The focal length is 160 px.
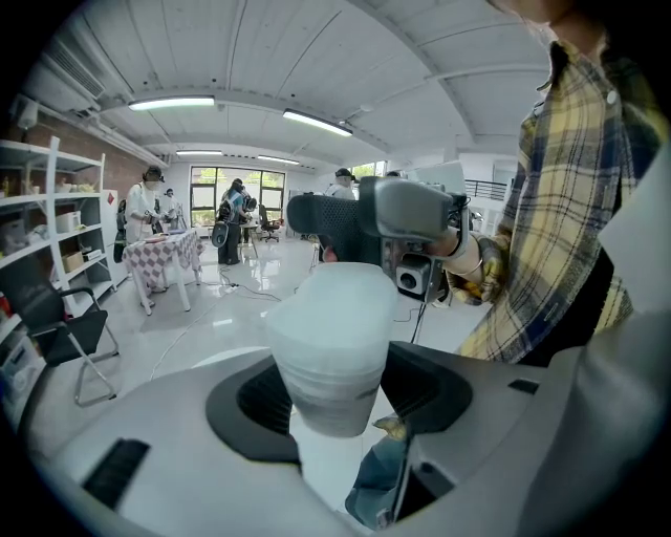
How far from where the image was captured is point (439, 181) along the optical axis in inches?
4.71

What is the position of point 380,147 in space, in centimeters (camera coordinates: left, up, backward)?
(-97.9, 275.7, -304.8)

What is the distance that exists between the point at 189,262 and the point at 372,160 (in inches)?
183.09

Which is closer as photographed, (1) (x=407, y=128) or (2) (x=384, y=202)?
(2) (x=384, y=202)

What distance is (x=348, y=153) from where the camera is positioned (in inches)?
157.13

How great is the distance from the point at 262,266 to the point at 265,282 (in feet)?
2.311

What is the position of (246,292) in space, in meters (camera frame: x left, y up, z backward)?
(1.211, -0.327, -1.951)

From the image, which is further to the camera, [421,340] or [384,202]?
[421,340]

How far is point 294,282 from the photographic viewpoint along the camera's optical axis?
241.9cm

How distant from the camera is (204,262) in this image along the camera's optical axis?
2.651 metres

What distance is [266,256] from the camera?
135.81 inches

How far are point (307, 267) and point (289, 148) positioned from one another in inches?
135.10

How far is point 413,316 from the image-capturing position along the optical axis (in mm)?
1903

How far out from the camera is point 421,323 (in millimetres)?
1773

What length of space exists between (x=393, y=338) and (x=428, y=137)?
3583 millimetres

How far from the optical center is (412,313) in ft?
6.448

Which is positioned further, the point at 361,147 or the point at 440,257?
the point at 361,147

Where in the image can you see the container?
(330, 347)
